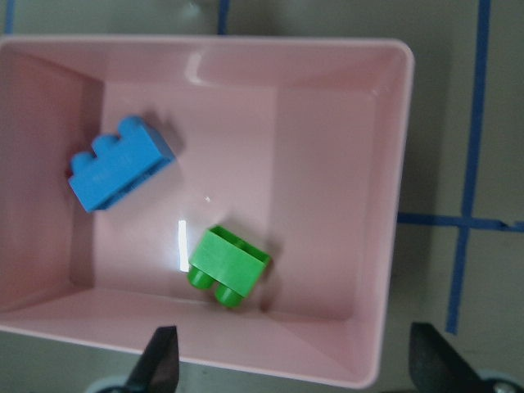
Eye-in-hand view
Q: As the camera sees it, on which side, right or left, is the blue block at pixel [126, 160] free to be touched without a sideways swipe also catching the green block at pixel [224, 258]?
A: left
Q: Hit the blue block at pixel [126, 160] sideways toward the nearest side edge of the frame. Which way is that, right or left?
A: left
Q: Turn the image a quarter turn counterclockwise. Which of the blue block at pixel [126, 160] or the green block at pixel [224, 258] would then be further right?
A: the green block
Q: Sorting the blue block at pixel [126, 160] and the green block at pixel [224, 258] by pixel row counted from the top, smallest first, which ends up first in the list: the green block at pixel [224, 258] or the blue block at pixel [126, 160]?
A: the blue block
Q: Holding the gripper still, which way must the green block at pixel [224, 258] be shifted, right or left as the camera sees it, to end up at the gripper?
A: right
